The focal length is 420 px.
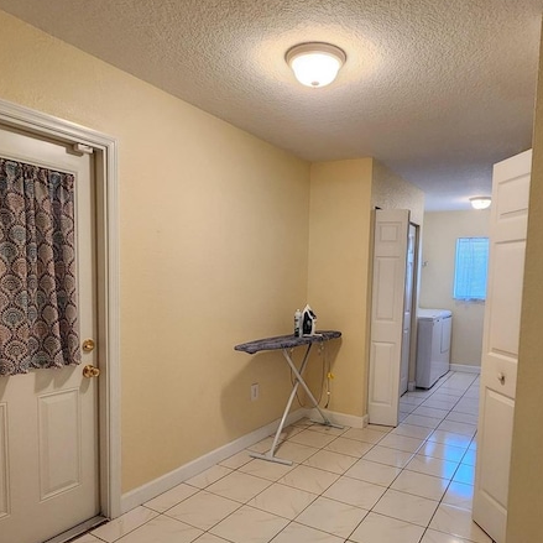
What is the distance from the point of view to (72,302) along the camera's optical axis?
225cm

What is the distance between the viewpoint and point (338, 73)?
7.63 feet

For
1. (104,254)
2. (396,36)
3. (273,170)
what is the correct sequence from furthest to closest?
1. (273,170)
2. (104,254)
3. (396,36)

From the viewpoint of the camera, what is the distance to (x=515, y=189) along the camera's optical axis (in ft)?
6.81

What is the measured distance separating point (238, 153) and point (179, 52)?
3.41 feet

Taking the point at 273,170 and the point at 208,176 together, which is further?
the point at 273,170

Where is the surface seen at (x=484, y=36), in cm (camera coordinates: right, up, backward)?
(95, 103, -193)

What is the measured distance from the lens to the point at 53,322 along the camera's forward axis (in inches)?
85.1

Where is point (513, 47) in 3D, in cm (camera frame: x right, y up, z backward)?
(113, 103, -199)

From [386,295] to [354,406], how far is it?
3.53 feet

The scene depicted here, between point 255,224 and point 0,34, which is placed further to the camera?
point 255,224

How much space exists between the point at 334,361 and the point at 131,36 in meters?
2.87

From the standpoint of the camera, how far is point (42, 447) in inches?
84.1

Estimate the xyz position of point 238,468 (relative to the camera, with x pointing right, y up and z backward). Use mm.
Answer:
(-237, -1418, -2942)

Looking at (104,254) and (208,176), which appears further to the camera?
(208,176)

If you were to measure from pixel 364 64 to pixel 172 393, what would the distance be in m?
2.18

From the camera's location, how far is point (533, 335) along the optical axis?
1618 millimetres

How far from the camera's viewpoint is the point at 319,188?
4.05 meters

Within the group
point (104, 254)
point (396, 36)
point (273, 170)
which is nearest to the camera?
point (396, 36)

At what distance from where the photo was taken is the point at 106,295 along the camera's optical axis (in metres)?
2.36

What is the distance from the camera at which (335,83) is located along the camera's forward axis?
245 cm

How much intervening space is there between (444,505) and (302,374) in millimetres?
1800

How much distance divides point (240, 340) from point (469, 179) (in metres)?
2.98
